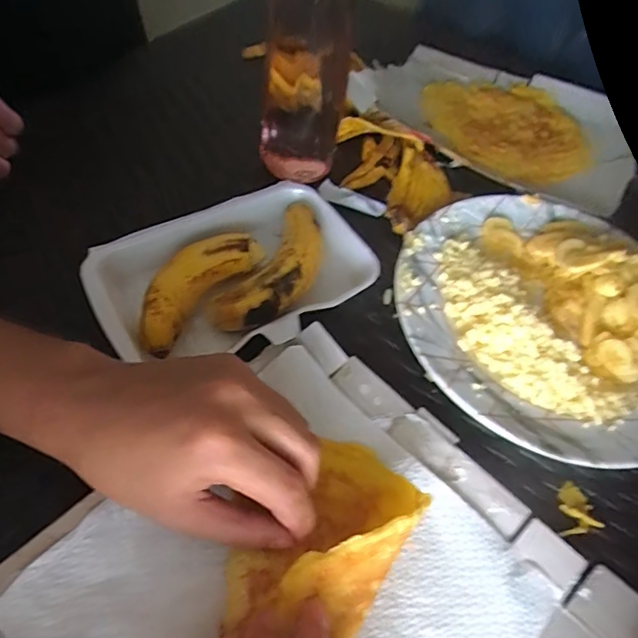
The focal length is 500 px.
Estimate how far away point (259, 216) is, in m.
0.324
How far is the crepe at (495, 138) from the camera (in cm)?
49.8
